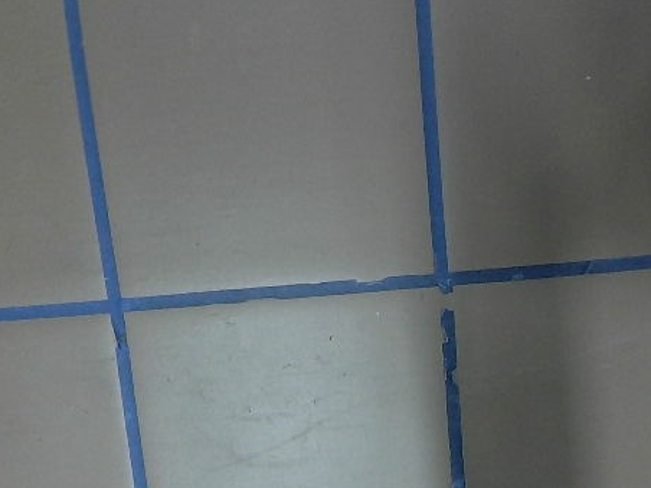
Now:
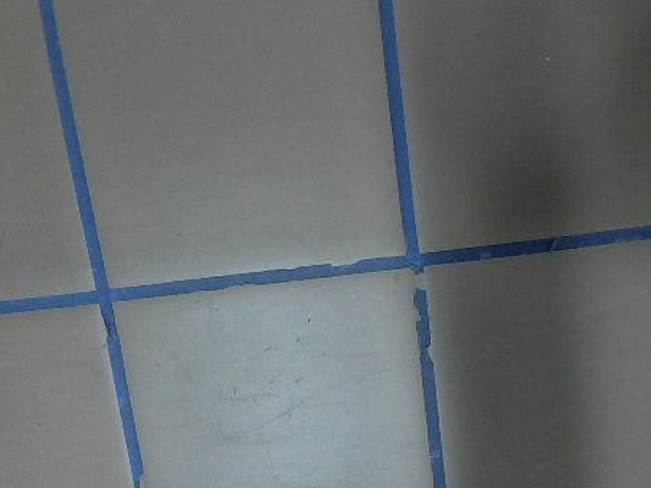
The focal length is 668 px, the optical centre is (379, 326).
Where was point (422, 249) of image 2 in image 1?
[452, 268]
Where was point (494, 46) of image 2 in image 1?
[535, 61]
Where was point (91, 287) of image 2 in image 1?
[102, 296]
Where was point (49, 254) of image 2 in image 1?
[60, 259]
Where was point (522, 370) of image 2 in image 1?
[551, 398]
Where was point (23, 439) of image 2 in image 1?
[22, 454]
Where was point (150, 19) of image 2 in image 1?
[178, 19]
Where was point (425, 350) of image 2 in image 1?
[451, 373]
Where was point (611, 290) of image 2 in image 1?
[647, 316]
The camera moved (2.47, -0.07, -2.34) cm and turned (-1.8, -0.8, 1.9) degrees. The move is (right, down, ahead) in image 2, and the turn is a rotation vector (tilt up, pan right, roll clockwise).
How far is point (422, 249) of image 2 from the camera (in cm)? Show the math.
Same point in image 1: (452, 268)
Lens distortion: small
Without the rotation = (452, 268) rotated by (1.8, 0.8, -1.9) degrees = (459, 244)
Shift in x = 459 - 422 = 37 px
Pixels from centre = 459 - 379 = 80 px
Depth = (focal length * move right - pixels from centre * move ahead) / shift = (668 * 2.47 - 80 * (-2.34)) / 37 = (1649.96 - (-187.2)) / 37 = 1837.16 / 37 = 49.7 cm
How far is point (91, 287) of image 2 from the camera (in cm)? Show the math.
Same point in image 1: (102, 296)
Lens distortion: small
Without the rotation = (102, 296) rotated by (1.8, 0.8, -1.9) degrees = (111, 284)
Shift in x = 111 - 91 = 20 px
Pixels from centre = 111 - 379 = -268 px
Depth = (focal length * move right - pixels from centre * move ahead) / shift = (668 * 2.47 - (-268) * (-2.34)) / 20 = (1649.96 - 627.12) / 20 = 1022.84 / 20 = 51.1 cm
